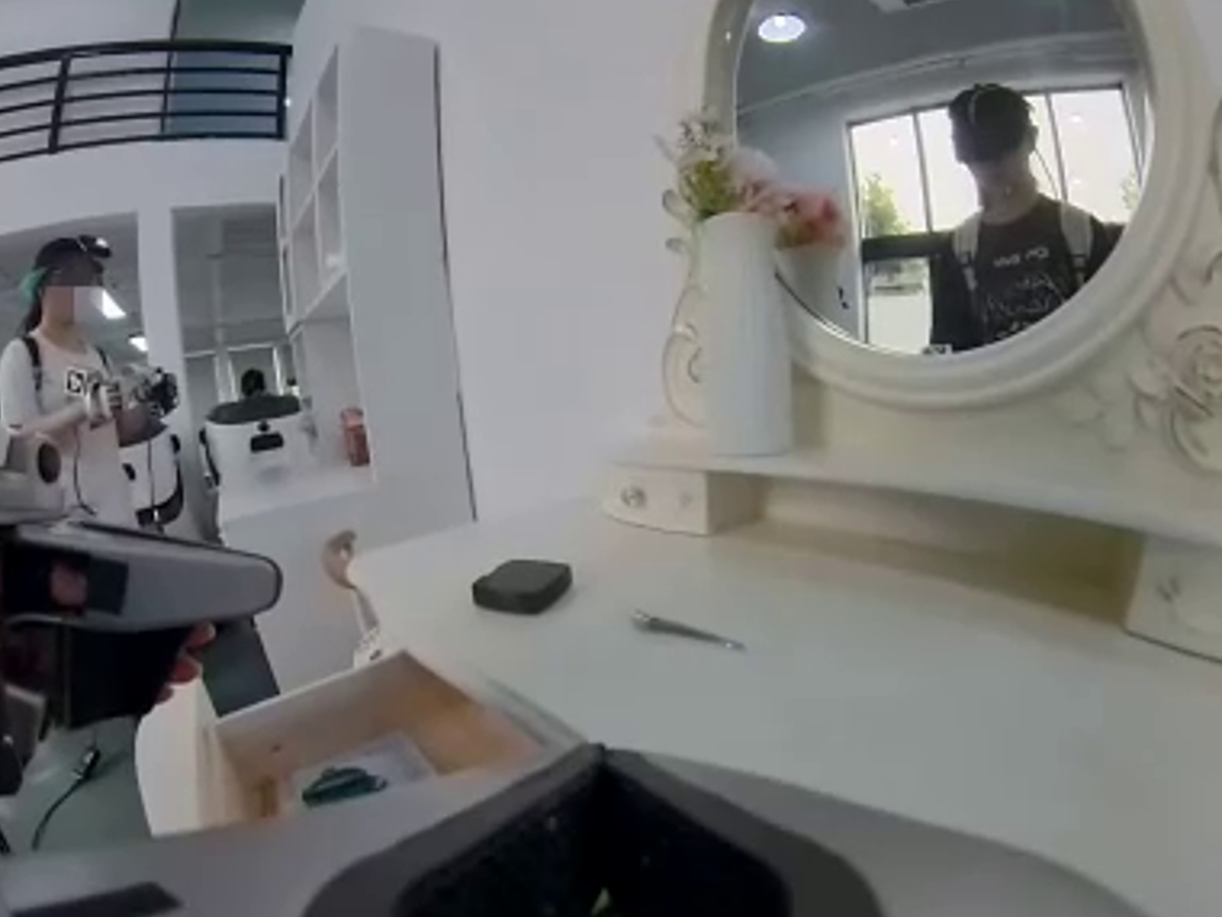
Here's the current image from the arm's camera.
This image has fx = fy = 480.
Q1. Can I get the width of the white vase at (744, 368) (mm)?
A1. 84 millimeters.

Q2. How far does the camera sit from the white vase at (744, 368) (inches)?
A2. 18.0 inches.

